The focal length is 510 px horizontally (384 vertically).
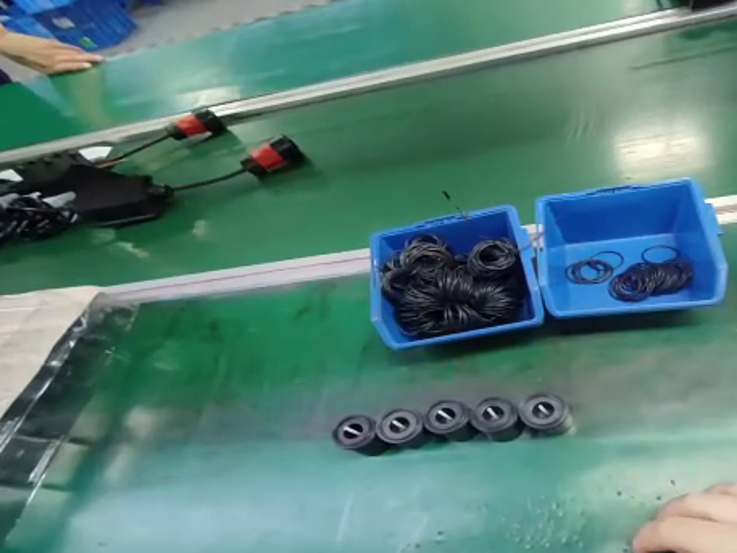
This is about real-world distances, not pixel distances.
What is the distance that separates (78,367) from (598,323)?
496 mm

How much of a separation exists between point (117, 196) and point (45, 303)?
205mm

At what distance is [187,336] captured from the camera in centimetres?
54.3

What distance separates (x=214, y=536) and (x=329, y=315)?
0.775 ft

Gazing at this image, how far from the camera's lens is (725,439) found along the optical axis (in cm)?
26.1

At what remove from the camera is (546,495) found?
0.930 ft

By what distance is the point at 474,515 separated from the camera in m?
0.295

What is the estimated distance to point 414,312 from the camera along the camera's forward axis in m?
0.373

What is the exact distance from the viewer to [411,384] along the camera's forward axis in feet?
1.272

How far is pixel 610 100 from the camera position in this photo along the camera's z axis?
0.623 metres

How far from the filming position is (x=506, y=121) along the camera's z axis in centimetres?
65.5

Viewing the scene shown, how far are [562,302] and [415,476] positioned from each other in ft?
0.665

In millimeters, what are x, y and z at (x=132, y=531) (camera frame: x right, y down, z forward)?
(-168, 247, 397)

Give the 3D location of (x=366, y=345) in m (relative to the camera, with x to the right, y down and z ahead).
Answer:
(0.000, 0.077, 0.436)

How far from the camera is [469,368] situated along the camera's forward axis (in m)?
0.379

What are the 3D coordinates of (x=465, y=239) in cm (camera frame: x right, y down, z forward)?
(7.8, -3.9, 41.1)

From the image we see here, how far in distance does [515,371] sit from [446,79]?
55.7 centimetres
